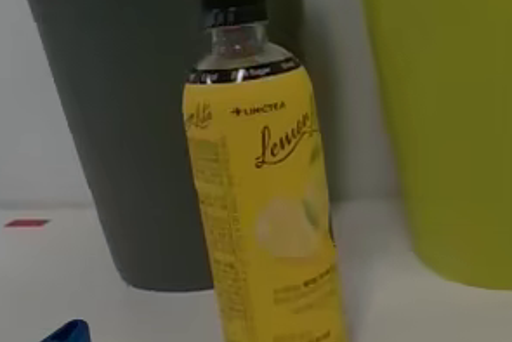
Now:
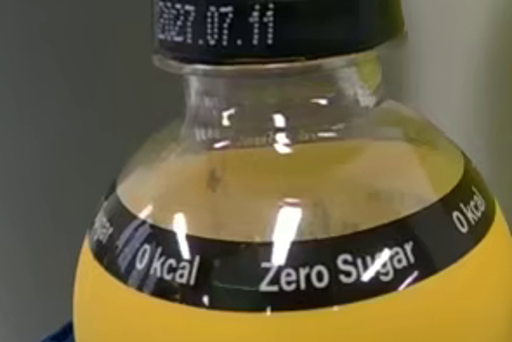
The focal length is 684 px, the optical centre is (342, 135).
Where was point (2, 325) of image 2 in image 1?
[116, 207]
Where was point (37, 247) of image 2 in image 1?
[138, 154]
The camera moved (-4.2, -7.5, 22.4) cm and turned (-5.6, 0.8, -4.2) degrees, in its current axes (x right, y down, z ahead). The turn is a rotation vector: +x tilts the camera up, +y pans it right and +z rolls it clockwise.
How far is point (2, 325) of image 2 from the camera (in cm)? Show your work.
Same point in image 1: (116, 207)
Lens distortion: small
Corrected for the turn = (116, 207) rotated by (5.6, -0.8, 4.2) degrees = (104, 123)
Disparity in y = 123 - 325 = -202 px
Pixels from centre = 123 - 135 = -12 px
Depth = (focal length * move down - pixels from centre * move ahead) / disparity = (684 * (-7.5) - (-12) * 22.4) / (-202) = (-5130 - (-268.8)) / (-202) = -4861.2 / (-202) = 24.1 cm
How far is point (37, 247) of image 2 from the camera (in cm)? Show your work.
Same point in image 1: (138, 154)
Lens distortion: small
Corrected for the turn = (138, 154) rotated by (5.6, -0.8, 4.2) degrees = (129, 72)
Disparity in y = 72 - 247 = -175 px
Pixels from centre = 72 - 135 = -63 px
Depth = (focal length * move down - pixels from centre * move ahead) / disparity = (684 * (-7.5) - (-63) * 22.4) / (-175) = (-5130 - (-1411.2)) / (-175) = -3718.8 / (-175) = 21.3 cm
